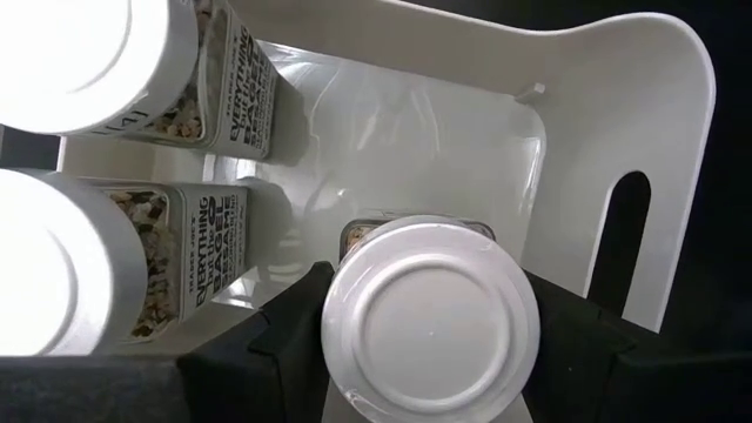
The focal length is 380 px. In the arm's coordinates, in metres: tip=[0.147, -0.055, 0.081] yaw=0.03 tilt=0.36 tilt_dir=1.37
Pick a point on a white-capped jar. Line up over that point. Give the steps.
White-capped jar: pixel (429, 317)
Going straight down, the gripper lands at: (414, 281)
Offset right in the picture: about -0.003 m
Offset up in the picture: about -0.002 m
Picture right, in the arm's axes = (cos(yaw), sin(yaw)) = (cos(0.03), sin(0.03)) = (1.000, 0.030)
Picture up, in the arm's axes = (-sin(yaw), cos(yaw)) = (-0.030, 1.000)
Move = offset right * picture right + offset up * picture up = -0.003 * (1.000, 0.030) + (-0.002) * (-0.030, 1.000) = (-0.003, -0.002) m
New position = tip + move = (0.147, -0.055) + (-0.003, -0.002) = (0.144, -0.057) m
Distance to move = sqrt((-0.003)^2 + (-0.002)^2) = 0.004 m
Lined up before the move (within 0.02 m)? 0.004 < 0.02, so yes
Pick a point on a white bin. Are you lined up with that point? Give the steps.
White bin: pixel (658, 106)
Going straight down, the gripper lands at: (414, 281)
Offset right in the picture: about 0.078 m
Offset up in the picture: about 0.053 m
Picture right, in the arm's axes = (cos(yaw), sin(yaw)) = (cos(0.03), sin(0.03)) = (1.000, 0.030)
Picture up, in the arm's axes = (-sin(yaw), cos(yaw)) = (-0.030, 1.000)
Move = offset right * picture right + offset up * picture up = 0.078 * (1.000, 0.030) + 0.053 * (-0.030, 1.000) = (0.076, 0.055) m
New position = tip + move = (0.147, -0.055) + (0.076, 0.055) = (0.223, 0.000) m
Distance to move = sqrt(0.076^2 + 0.055^2) = 0.094 m
Lined up (within 0.02 m)? 0.094 >= 0.02, so no
